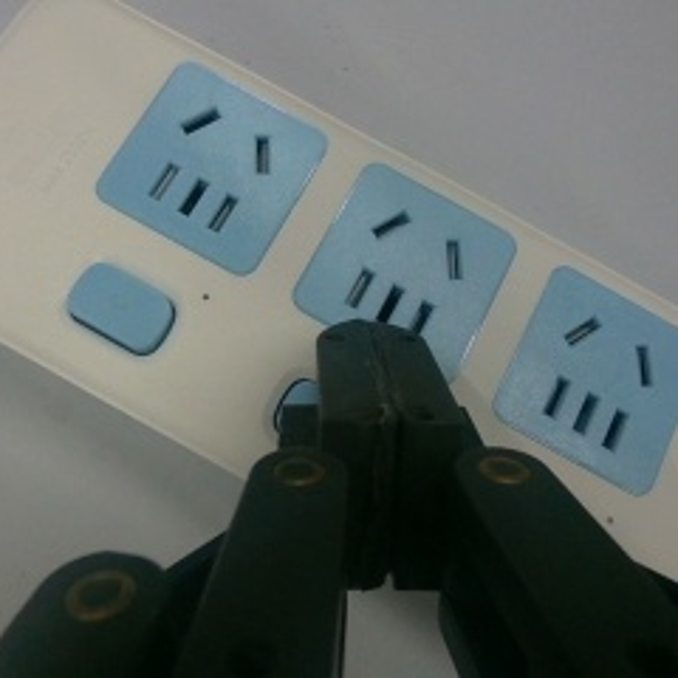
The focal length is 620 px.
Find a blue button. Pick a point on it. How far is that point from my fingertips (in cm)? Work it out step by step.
Where the fingertips would meet: at (357, 385), depth ≈ 11.2 cm
Blue button: at (122, 306), depth ≈ 10.9 cm
Forward = object depth − fingertip depth = 10.9 − 11.2 = -0.3 cm
Right of the fingertips ≈ -4.2 cm
Down from the fingertips ≈ -1.4 cm
Distance = √(forward² + right² + down²) = √((-0.3)² + (-4.2)² + (-1.4)²) = 4.4 cm
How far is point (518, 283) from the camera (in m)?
0.118
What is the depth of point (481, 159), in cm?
15.5
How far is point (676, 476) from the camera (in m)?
0.113
